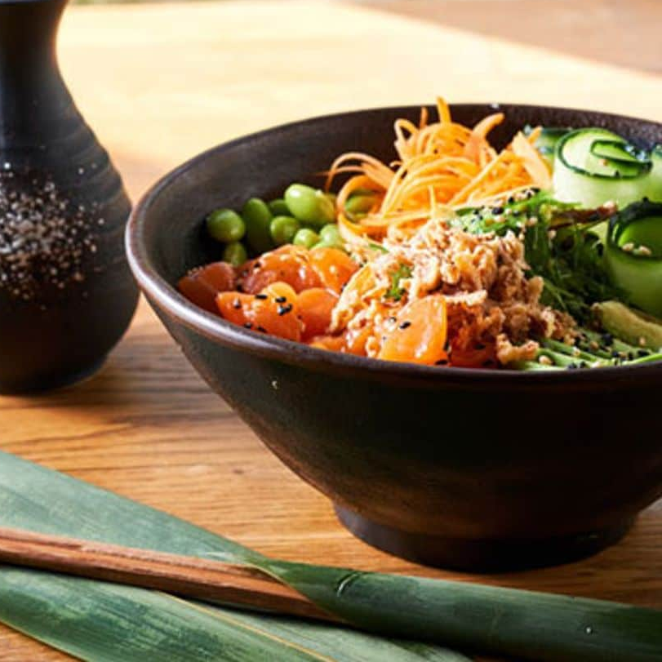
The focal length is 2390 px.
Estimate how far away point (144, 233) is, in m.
0.674
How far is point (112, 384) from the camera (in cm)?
75.7
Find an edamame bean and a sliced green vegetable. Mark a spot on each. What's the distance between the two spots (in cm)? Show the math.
Edamame bean: at (257, 224), depth ≈ 72.7 cm
Sliced green vegetable: at (597, 169), depth ≈ 70.4 cm
Difference across the image ≈ 10.1 cm
Depth difference = 72.7 - 70.4 = 2.3 cm
Distance = √(difference across the image² + depth difference²) = √(10.1² + 2.3²) = 10.4 cm
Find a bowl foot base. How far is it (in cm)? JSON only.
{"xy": [481, 548], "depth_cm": 64.6}
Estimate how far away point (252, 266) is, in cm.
70.5
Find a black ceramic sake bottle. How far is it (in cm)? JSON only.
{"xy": [16, 202], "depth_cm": 73.4}
